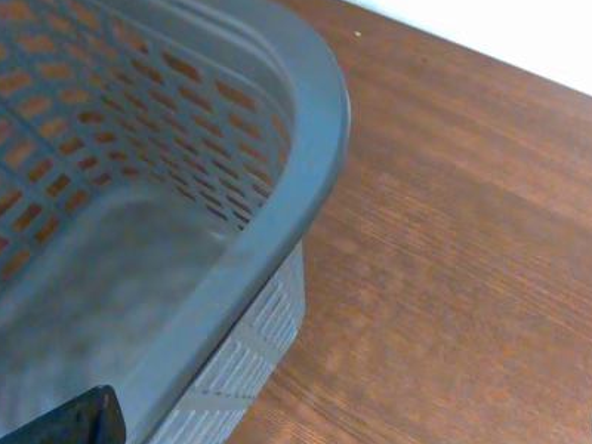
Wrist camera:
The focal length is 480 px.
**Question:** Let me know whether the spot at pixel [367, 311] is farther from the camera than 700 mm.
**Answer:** Nope.

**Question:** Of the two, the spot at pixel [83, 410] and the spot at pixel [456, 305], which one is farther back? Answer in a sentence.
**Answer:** The spot at pixel [456, 305] is further.

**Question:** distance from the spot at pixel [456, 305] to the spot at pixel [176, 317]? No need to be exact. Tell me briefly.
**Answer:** Roughly 325 mm.

